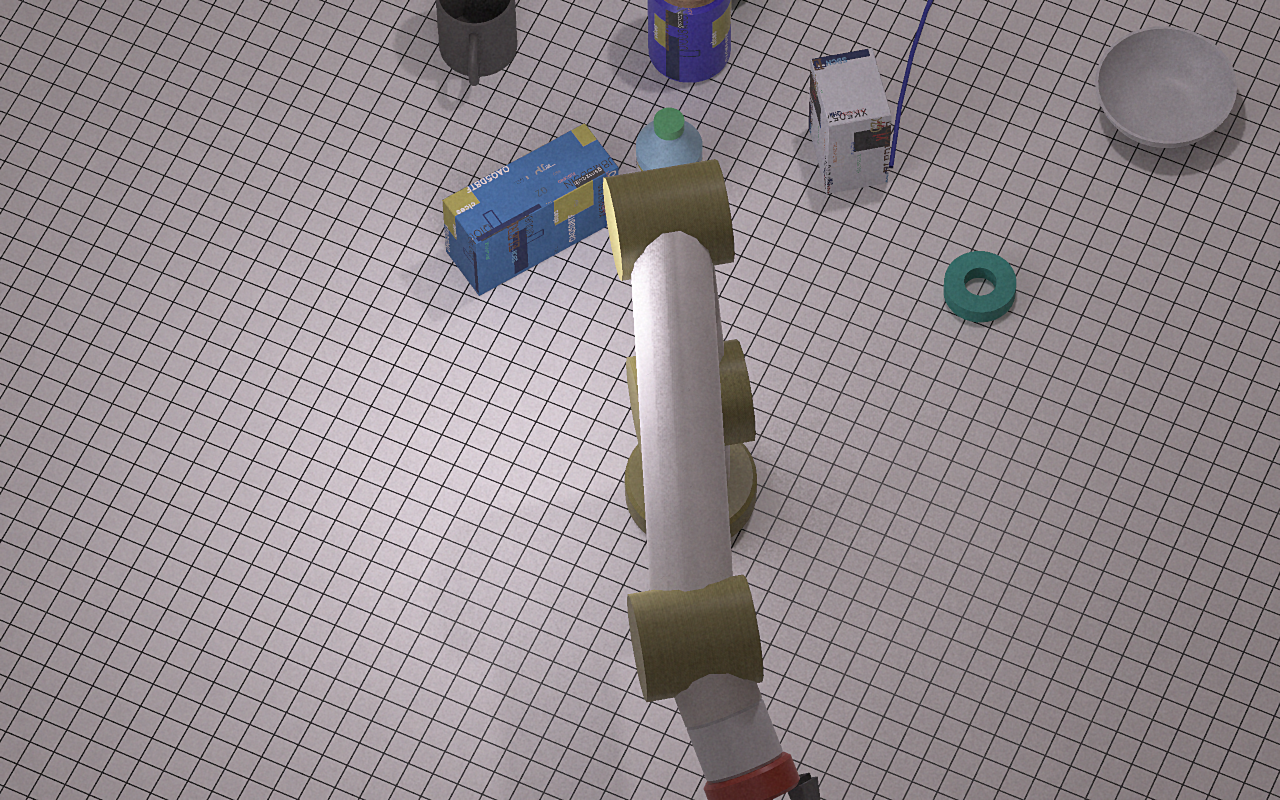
grip width for the roll of tape: 0.07 meters
distance camera to the mug: 5.19 meters
